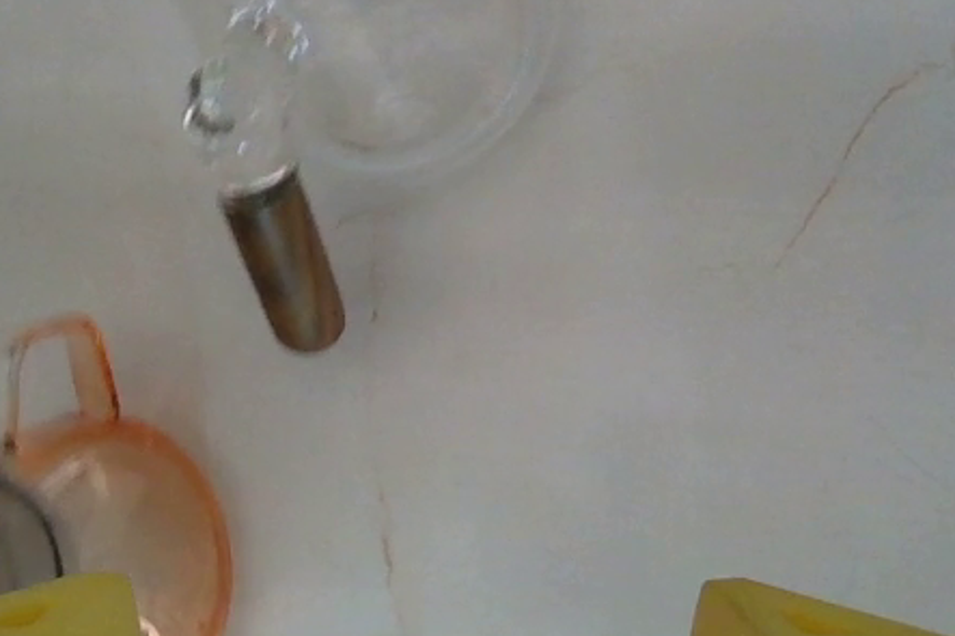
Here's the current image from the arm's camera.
Input: From the camera's view, can you rule out the brown handle seen at (283, 261) being to the left of the dripper seen at (139, 552)? Format: JSON
Output: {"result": "yes"}
Input: Cutting a strip off one side of this photo to lose the dripper seen at (139, 552) but keep the brown handle seen at (283, 261), which side should I cut, left or right? Format: JSON
Output: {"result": "left"}
